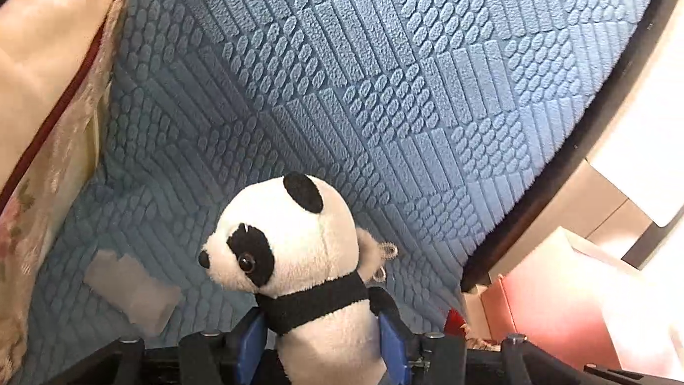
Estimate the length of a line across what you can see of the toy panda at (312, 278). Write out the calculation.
True span ≈ 9.5 cm
Endpoints: (250, 185), (379, 379)
Span in the image = sqrt((379 - 250)^2 + (379 - 185)^2) = 233 px
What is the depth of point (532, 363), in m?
0.084
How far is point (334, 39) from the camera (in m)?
0.226
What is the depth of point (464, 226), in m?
0.332
